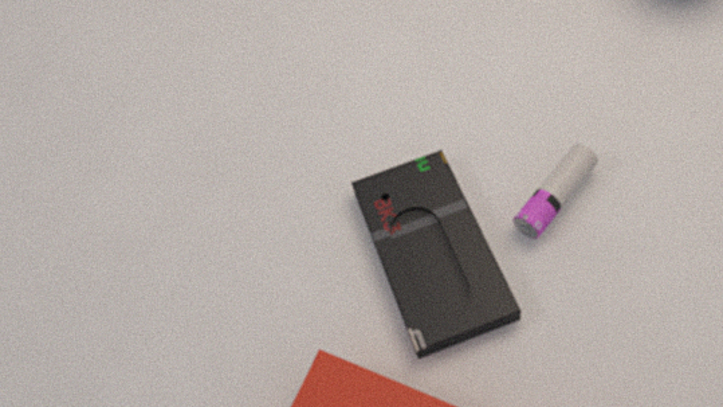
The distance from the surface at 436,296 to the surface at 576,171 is 3.4 inches.
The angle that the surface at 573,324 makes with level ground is 0 degrees.
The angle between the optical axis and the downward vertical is 32 degrees.
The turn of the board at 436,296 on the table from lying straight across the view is 72 degrees.
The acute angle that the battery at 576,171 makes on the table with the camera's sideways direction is 49 degrees.
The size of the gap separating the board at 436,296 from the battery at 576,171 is 0.6 inches.
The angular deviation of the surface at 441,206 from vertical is 90 degrees.
